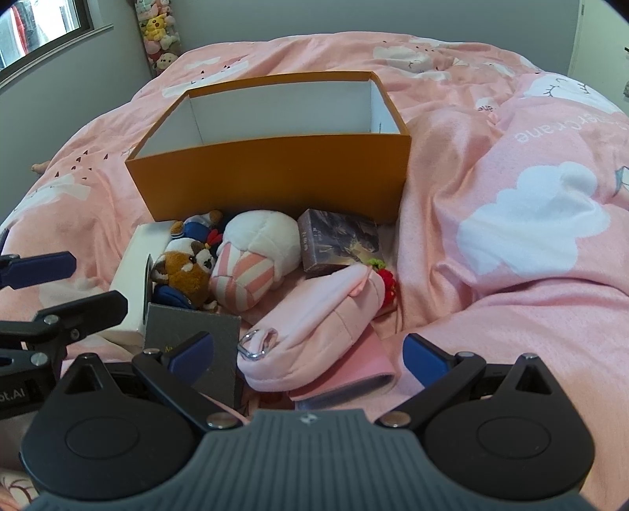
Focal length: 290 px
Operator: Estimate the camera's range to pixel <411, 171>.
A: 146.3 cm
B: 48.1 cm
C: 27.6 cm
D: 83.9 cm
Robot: C
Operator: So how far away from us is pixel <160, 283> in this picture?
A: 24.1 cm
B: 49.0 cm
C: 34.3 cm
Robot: A
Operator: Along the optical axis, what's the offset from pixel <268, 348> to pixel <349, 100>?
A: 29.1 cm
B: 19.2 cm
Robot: B
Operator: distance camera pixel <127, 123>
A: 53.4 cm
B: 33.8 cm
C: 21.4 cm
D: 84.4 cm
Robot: A
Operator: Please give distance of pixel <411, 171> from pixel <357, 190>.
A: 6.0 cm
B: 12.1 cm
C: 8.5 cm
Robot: A
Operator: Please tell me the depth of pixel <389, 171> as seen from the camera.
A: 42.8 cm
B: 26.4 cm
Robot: B
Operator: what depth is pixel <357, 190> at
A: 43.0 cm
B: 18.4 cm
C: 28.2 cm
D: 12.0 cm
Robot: C
